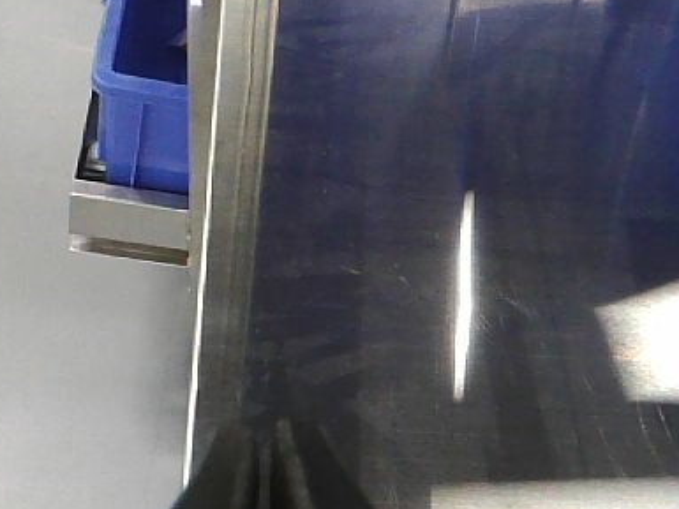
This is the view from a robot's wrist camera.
Is point [30, 117] more remote from the camera than point [491, 497]? (Y/N) Y
Is point [401, 497] more remote from the camera than point [134, 108]? (Y/N) N
Is point [343, 472] more remote from the camera than point [434, 319]? (Y/N) N
What depth does the camera see point [630, 448] at, in mm? 303 millimetres
Between point [30, 117] and point [343, 472], what's the distance, in mm? 1406 millimetres
What distance is there between point [434, 319] and point [401, 497], in mm? 70 millimetres
